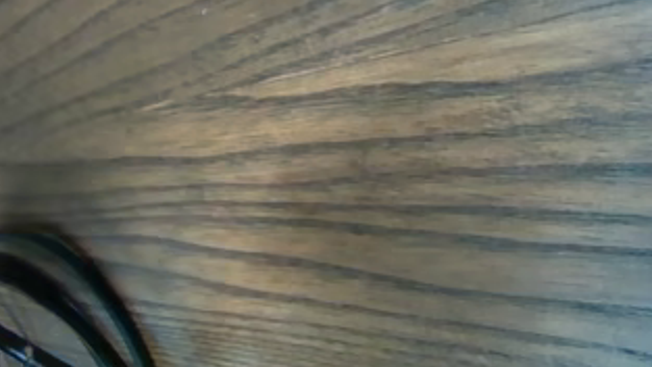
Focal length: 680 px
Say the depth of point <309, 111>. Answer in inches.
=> 4.9
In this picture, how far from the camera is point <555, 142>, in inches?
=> 3.8
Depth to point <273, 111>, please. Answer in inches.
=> 5.1
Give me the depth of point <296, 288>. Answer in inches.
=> 5.8
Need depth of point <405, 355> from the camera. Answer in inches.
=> 5.3
